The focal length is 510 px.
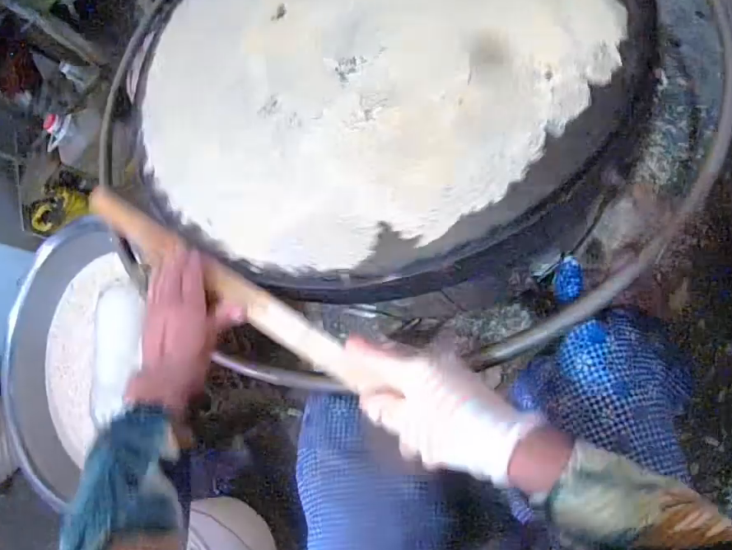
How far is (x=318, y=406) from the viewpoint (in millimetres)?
565

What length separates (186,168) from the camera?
548 mm

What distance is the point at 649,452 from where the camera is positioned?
13.88 inches

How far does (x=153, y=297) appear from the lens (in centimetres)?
45.6

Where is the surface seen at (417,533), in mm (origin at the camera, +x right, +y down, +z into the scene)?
(46, 240, 428)

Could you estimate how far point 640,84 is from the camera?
15.47 inches

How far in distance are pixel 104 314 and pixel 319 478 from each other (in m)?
0.535

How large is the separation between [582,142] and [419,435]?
28.0 cm

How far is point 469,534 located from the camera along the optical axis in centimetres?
39.9

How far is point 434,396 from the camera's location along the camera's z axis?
33.9 centimetres

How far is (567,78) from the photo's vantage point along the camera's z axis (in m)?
0.411

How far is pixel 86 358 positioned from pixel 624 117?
91.3 centimetres

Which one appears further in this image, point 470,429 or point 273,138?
point 273,138

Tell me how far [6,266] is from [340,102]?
1182 mm

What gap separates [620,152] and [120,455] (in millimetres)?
480

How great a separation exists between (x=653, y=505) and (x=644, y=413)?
0.126 metres

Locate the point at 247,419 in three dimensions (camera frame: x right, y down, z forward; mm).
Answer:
(-207, 242, 829)

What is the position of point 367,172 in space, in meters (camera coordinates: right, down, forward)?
(0.001, -0.095, 0.461)

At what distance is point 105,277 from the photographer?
0.876m
